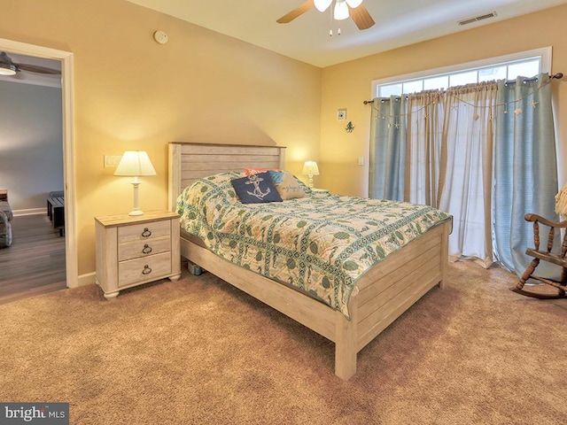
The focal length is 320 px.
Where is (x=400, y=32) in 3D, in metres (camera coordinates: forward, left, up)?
(3.53, -1.31, 2.01)

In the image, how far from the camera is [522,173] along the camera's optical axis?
3166 millimetres

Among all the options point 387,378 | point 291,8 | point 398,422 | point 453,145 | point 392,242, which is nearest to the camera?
point 398,422

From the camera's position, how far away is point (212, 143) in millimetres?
3525

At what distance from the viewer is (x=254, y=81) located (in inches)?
157

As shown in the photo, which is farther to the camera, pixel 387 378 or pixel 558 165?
pixel 558 165

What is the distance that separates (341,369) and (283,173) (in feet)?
7.37

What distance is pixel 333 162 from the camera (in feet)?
16.1

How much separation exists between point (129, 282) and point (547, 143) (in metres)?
4.02

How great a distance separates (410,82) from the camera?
4.04 m

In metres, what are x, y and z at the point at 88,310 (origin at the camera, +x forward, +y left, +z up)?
(2.42, 1.49, -0.75)

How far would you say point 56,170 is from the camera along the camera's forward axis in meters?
6.71

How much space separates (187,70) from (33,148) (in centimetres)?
507

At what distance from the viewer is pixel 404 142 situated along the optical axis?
4.00 m

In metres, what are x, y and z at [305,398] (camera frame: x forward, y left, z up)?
(1.57, -0.11, -0.92)

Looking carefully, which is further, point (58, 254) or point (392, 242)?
point (58, 254)

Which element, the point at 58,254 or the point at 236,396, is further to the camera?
the point at 58,254

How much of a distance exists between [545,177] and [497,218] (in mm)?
567

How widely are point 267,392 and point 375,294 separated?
83 centimetres

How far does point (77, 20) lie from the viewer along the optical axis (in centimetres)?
263

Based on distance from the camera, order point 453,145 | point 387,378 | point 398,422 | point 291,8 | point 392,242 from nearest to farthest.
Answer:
point 398,422, point 387,378, point 392,242, point 291,8, point 453,145

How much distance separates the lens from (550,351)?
194 centimetres

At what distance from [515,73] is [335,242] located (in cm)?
306
